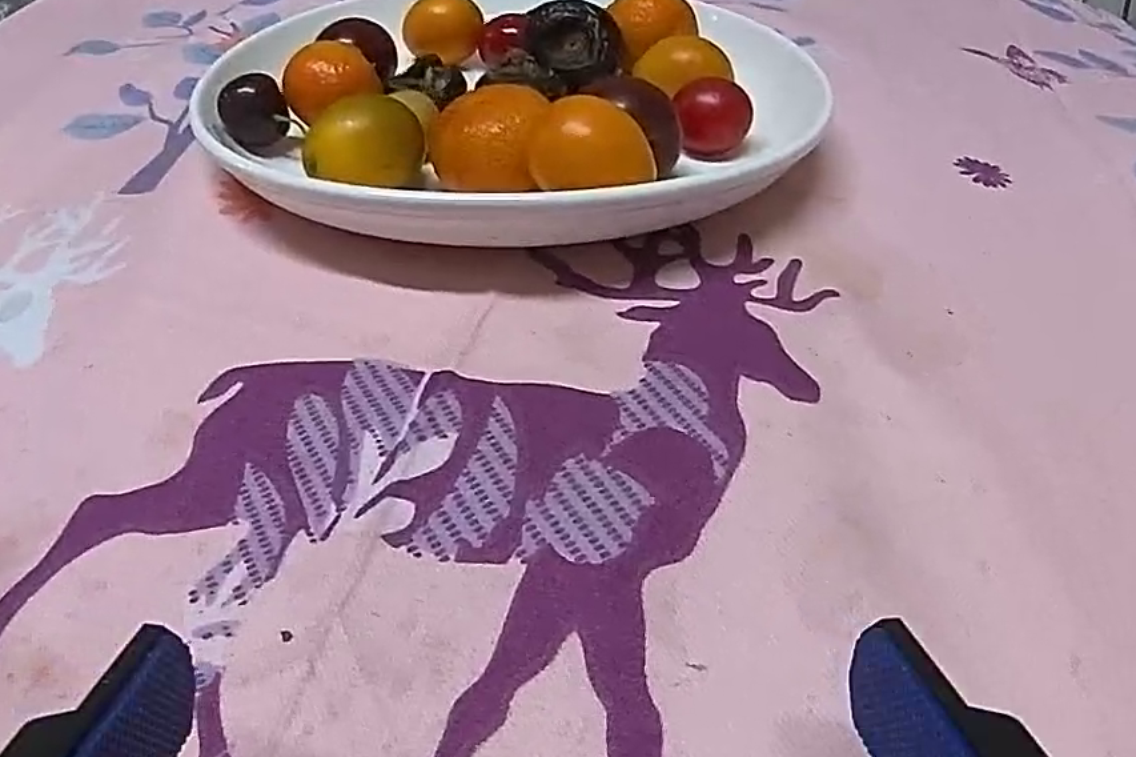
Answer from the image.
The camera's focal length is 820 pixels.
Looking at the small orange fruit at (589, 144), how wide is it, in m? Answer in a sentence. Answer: In reality, the small orange fruit at (589, 144) is 0.034 metres wide.
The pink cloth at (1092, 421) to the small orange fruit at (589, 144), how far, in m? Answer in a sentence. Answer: The small orange fruit at (589, 144) lies at a distance from the pink cloth at (1092, 421) of about 0.167 metres.
